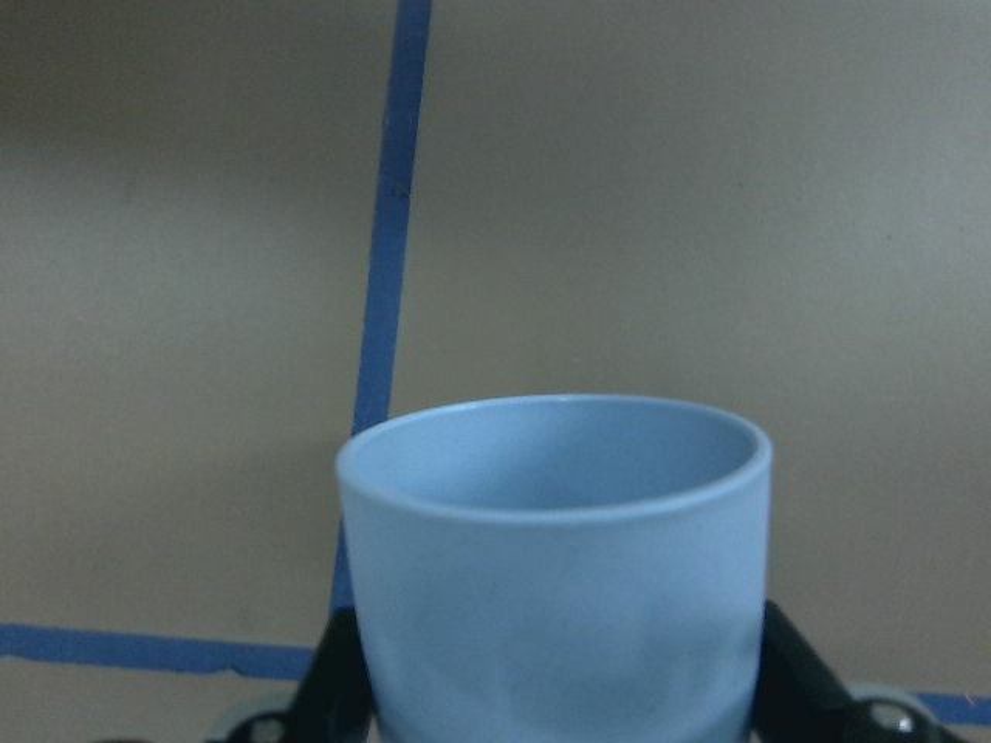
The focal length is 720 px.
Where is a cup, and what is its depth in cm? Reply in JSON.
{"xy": [559, 550], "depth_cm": 11.2}
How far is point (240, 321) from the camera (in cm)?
20.3
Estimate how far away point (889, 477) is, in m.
0.23
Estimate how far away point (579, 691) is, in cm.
11.6
